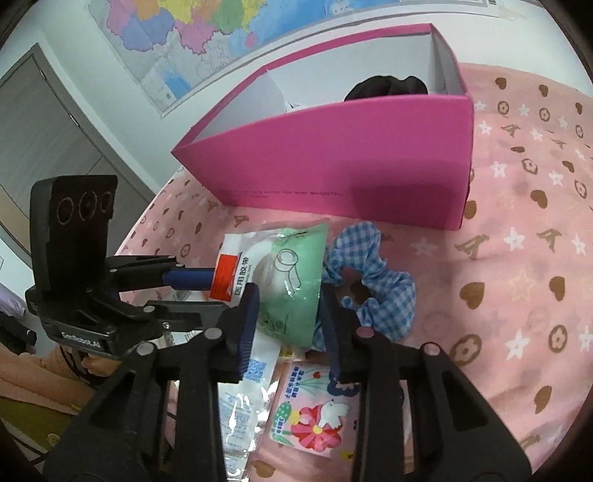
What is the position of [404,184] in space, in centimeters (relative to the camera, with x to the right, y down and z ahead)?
(7.4, -3.0, 12.8)

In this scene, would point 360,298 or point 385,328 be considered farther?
point 360,298

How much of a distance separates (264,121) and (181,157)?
15.0 centimetres

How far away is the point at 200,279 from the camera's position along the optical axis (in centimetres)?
16.6

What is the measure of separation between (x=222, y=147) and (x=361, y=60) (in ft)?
0.81

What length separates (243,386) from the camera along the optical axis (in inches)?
4.42

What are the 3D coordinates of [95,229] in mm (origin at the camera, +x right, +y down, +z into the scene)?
(-153, -2, 134)

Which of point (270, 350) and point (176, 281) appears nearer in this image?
point (270, 350)

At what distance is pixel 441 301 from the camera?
0.12 meters

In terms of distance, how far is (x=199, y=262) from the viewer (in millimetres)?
254

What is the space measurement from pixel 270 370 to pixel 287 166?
0.465 ft

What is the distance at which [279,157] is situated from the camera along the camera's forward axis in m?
0.16

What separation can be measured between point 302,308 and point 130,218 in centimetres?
150.6

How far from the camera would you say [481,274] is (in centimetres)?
10.8

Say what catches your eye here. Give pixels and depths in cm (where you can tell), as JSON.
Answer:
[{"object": "pink blanket", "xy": [519, 259]}, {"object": "magenta box", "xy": [352, 167], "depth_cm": 13.8}]

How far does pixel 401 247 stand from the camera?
0.501ft

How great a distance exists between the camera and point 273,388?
0.11 m
